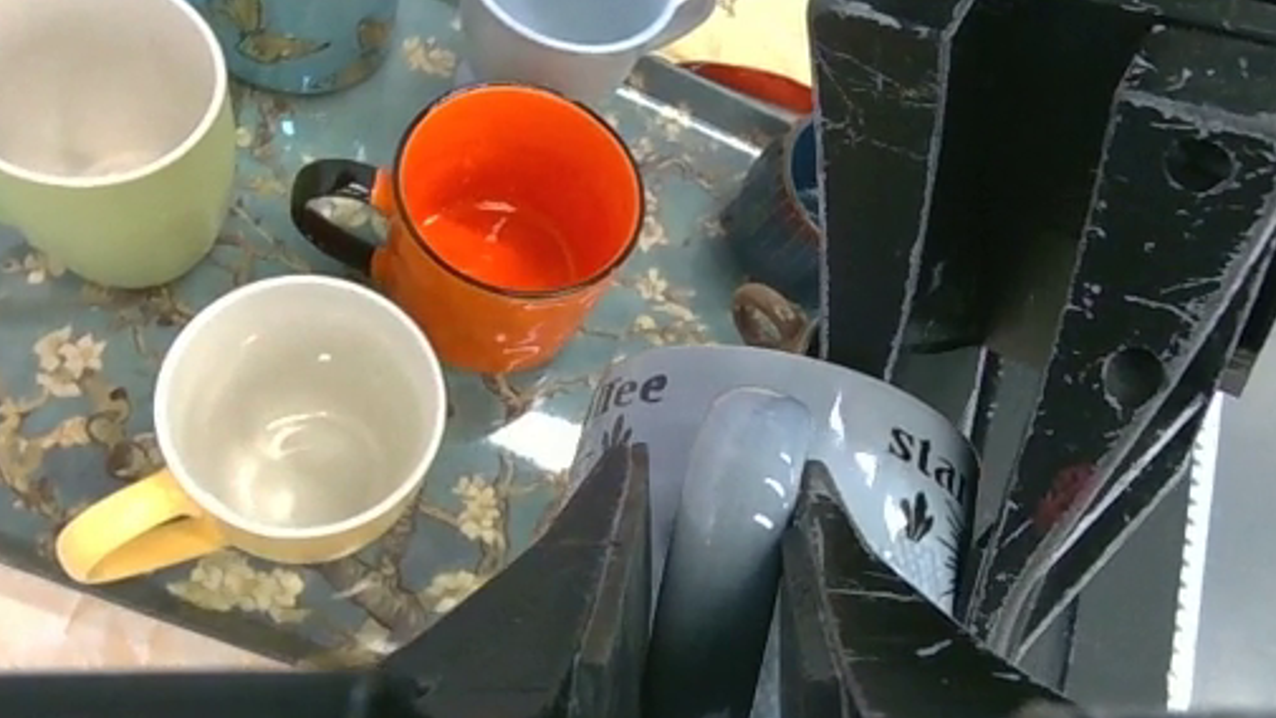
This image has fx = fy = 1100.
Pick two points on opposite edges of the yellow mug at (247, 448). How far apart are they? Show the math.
True span ≈ 7.5 cm
Opposite edges: (155, 393), (385, 531)
Span in pixels = sqrt((385 - 155)^2 + (531 - 393)^2) = 268 px
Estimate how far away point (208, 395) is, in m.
0.340
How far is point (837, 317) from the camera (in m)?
0.169
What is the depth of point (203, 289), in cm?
42.4
